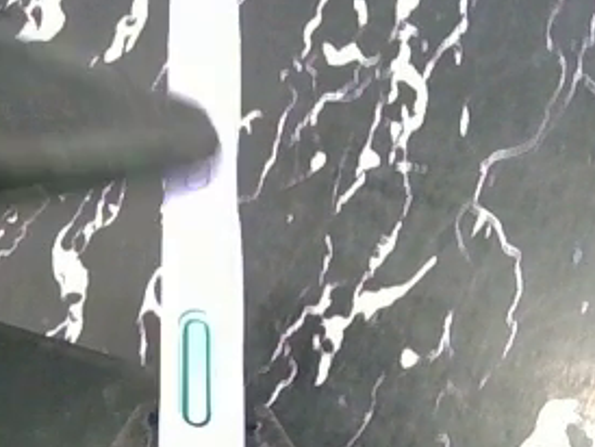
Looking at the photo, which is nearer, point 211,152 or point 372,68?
point 211,152

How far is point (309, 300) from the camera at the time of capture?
33.8 centimetres

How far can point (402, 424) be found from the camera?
0.31 m

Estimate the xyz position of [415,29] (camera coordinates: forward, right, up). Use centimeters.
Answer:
(36.3, 4.7, 7.8)

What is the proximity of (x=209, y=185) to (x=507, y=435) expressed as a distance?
203 millimetres

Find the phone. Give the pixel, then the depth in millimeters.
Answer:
(200,222), 131 millimeters

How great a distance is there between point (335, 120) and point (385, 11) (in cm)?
5.0

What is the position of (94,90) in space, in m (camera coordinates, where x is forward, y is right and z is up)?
(0.127, -0.030, 0.020)

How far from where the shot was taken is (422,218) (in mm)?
335

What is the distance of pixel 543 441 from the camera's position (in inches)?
11.67

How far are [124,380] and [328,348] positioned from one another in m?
0.14

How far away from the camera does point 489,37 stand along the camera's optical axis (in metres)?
0.35

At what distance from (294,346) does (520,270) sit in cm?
8.9

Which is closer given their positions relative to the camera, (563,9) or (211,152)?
(211,152)

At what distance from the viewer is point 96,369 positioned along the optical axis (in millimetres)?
202

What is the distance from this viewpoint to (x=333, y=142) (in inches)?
14.08

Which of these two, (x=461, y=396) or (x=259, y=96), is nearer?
(x=461, y=396)

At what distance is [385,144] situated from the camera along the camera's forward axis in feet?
1.15
